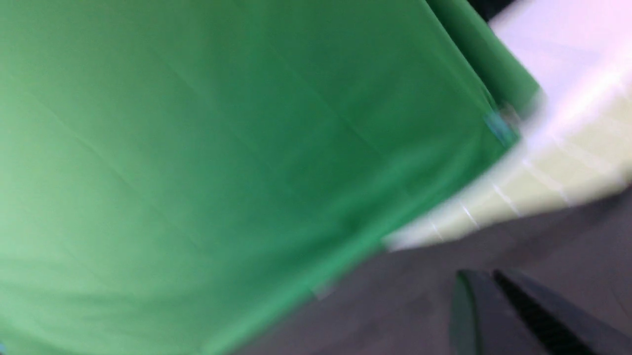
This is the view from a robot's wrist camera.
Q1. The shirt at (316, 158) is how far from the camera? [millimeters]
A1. About 605 mm.

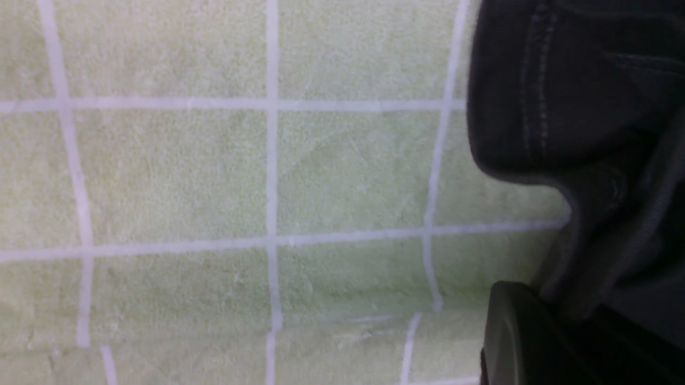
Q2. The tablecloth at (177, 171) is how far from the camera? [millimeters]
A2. About 125 mm.

